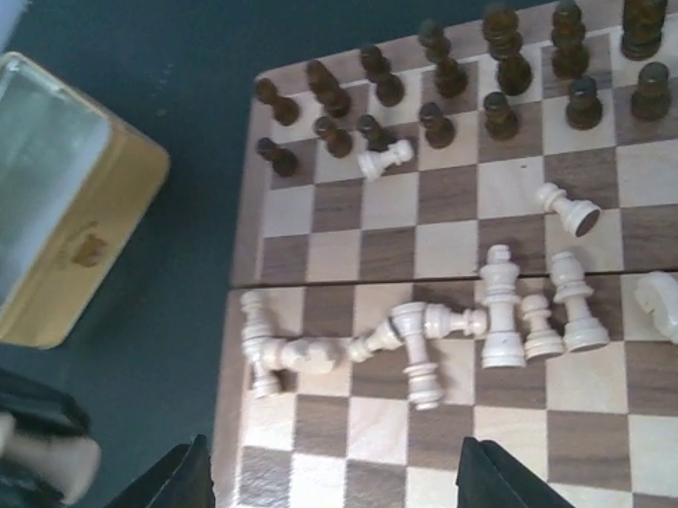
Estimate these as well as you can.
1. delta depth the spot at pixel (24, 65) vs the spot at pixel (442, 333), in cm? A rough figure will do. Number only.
19
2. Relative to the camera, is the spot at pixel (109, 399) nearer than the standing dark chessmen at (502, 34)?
No
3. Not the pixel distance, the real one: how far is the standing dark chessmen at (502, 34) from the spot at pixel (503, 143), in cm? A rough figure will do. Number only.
5
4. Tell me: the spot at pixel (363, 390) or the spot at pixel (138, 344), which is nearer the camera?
spot at pixel (363, 390)
